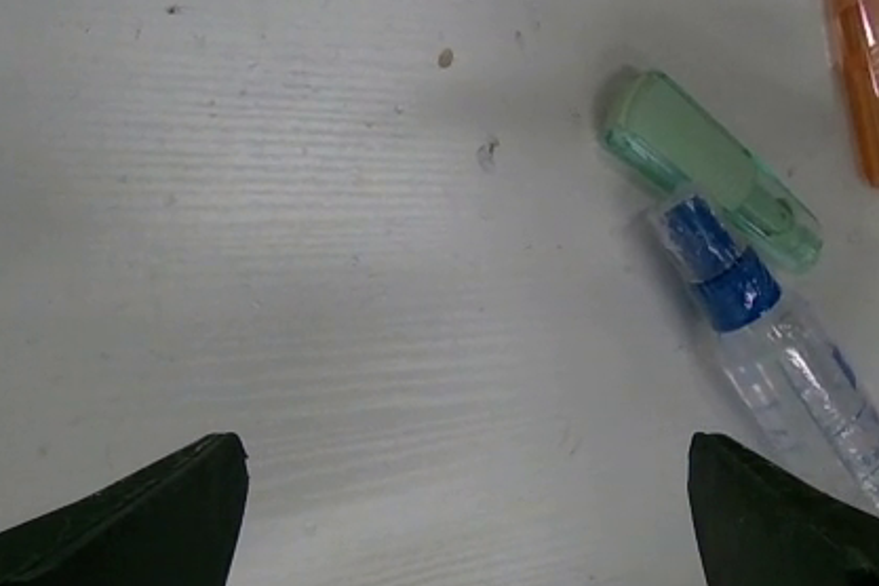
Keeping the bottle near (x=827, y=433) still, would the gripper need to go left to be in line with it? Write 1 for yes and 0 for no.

0

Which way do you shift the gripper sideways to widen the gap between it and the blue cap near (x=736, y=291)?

left

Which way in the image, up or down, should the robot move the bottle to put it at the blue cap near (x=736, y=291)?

up

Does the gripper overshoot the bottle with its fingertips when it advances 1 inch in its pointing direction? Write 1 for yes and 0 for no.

0

